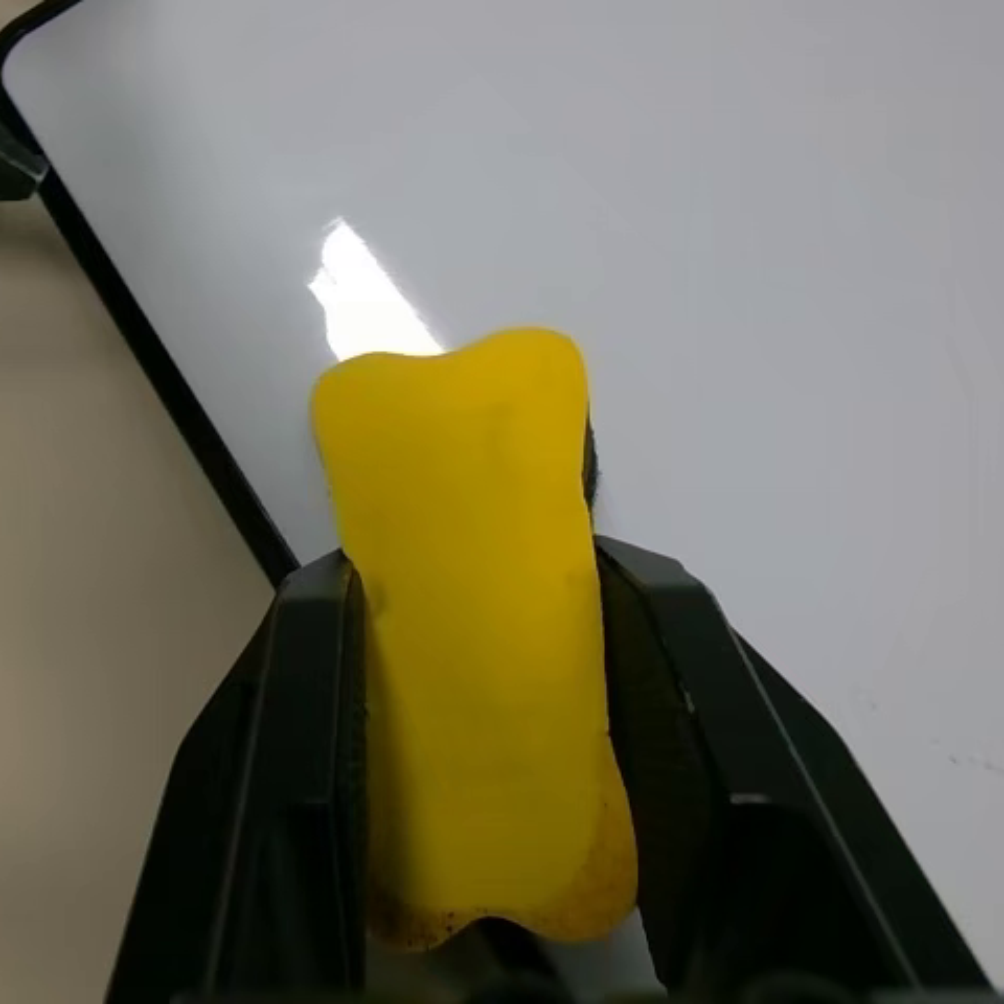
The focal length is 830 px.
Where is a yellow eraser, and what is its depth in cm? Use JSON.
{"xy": [452, 454], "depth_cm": 9.4}
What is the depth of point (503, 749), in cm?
8.4
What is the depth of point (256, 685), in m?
0.072
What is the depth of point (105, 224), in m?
0.126
